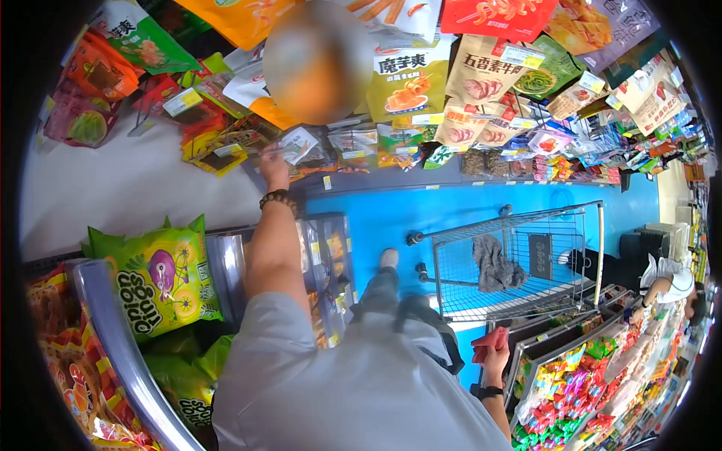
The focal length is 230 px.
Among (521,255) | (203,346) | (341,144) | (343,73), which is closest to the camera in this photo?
(203,346)

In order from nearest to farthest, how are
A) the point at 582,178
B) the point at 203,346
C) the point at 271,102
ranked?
the point at 203,346, the point at 271,102, the point at 582,178

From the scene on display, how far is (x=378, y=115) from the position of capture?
18.66 inches

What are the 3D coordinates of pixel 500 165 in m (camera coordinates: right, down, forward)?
(0.797, -0.396, 1.247)

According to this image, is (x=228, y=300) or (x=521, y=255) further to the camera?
(x=521, y=255)

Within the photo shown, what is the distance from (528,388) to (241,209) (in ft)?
6.251

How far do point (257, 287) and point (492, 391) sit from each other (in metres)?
0.654

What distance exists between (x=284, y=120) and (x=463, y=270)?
1.076 m

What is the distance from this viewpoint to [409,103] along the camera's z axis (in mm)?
443

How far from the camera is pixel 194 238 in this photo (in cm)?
27.8

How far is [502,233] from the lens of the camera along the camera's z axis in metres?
1.176

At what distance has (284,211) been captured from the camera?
48.1cm

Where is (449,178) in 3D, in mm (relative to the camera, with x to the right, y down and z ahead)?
(475, -308, 1354)

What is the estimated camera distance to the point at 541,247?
93.0 cm

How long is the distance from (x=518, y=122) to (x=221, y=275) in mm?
799

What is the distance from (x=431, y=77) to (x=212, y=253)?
51.2cm

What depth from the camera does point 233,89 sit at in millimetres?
293

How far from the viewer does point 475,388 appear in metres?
0.508

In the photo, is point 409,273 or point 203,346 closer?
point 203,346

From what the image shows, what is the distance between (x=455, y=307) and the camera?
1022 millimetres

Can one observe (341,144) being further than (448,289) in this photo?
No

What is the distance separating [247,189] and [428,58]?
1.105 meters

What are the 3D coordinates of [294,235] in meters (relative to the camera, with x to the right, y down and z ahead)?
(-0.161, 0.013, 0.456)
